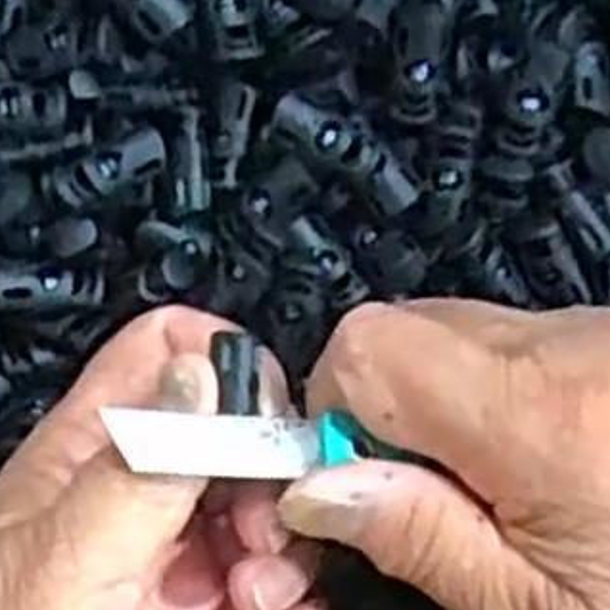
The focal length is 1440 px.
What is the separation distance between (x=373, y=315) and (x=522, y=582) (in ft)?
0.20

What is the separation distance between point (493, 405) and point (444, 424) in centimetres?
1.0

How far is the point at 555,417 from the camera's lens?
10.82 inches

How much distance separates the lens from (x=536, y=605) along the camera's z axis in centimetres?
27.8

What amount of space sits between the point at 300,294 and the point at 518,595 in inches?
4.18

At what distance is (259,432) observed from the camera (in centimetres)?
29.1

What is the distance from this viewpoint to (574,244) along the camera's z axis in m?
0.36

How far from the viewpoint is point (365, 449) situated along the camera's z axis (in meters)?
0.30

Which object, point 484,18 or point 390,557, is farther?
point 484,18

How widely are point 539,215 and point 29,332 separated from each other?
12.9cm

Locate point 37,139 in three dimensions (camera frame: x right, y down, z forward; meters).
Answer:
(-0.063, -0.039, 0.340)

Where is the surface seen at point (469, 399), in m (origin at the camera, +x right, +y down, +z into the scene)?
(0.031, 0.018, 0.279)

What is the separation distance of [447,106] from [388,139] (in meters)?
0.02

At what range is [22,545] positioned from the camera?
27.6 centimetres

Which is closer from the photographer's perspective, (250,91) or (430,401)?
(430,401)

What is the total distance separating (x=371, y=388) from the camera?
28.4 centimetres

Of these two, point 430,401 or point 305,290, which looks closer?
point 430,401

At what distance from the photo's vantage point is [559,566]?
277 mm

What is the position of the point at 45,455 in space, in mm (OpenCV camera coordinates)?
(-55, 32, 301)

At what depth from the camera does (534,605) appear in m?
0.28

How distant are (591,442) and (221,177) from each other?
4.99 inches
